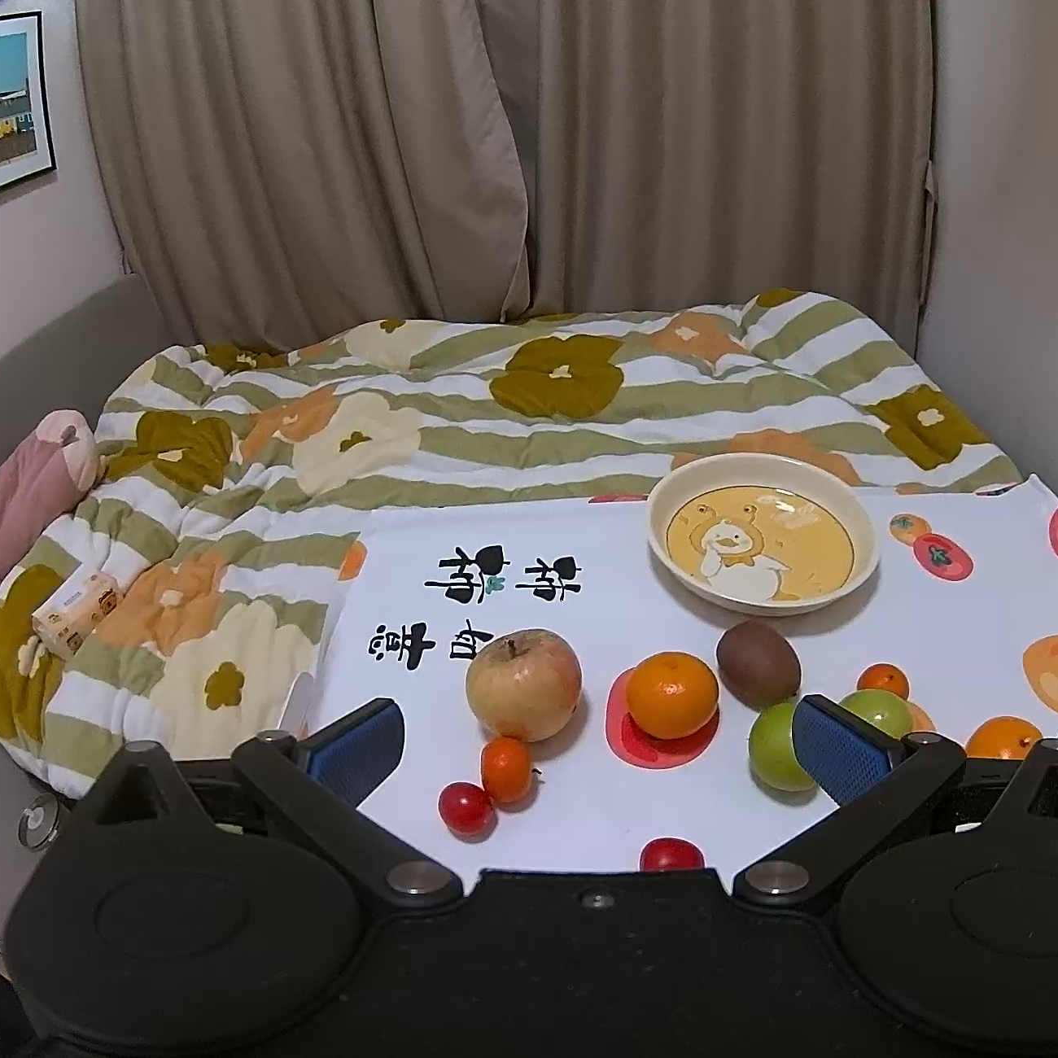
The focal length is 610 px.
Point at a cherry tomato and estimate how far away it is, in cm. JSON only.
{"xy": [464, 806], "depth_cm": 32.6}
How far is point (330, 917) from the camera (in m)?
0.050
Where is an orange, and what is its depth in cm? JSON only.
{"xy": [671, 692], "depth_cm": 36.2}
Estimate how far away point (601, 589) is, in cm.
48.7
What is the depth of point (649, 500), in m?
0.510
